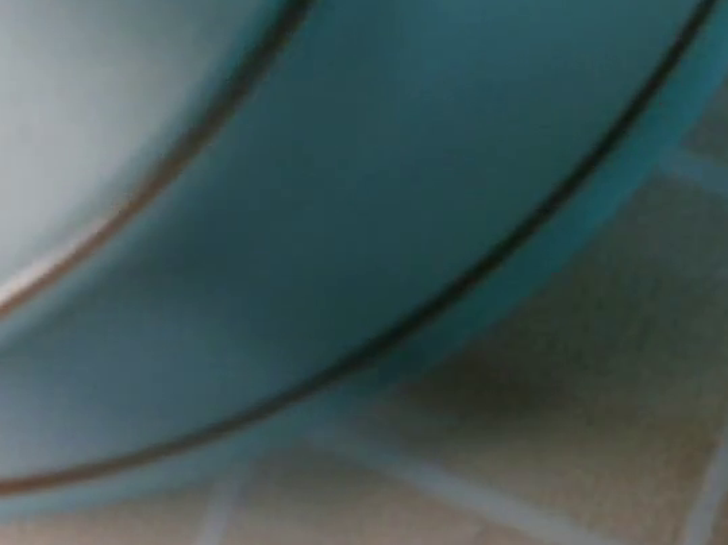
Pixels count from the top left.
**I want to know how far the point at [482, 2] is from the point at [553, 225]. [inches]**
0.9

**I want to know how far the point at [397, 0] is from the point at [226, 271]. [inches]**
1.2

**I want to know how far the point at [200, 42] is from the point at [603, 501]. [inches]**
2.5

